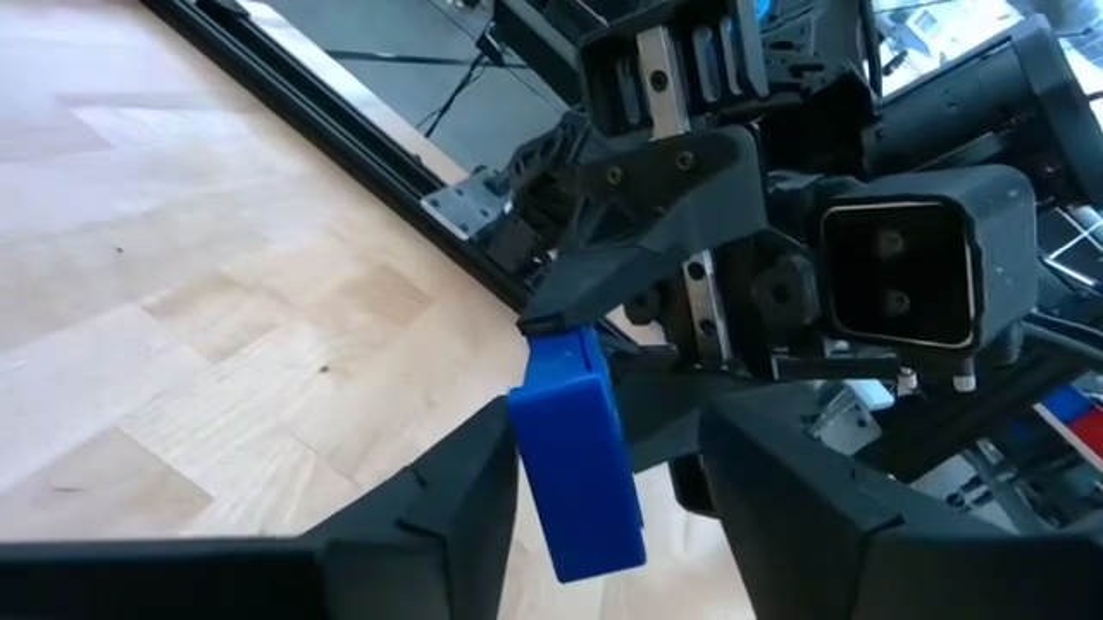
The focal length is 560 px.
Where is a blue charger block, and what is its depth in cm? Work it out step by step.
Location: (573, 446)
Opposite edges: (524, 467), (624, 442)
Size in the image = sqrt((624 - 524)^2 + (467 - 442)^2) = 103 px
True size ≈ 1.6 cm
Distance from the camera = focal length * true size / size in the image = 560 * 1.6 / 103 = 8.7 cm
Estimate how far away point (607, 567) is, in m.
0.09
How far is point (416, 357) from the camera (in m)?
0.35
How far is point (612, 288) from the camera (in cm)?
13.4
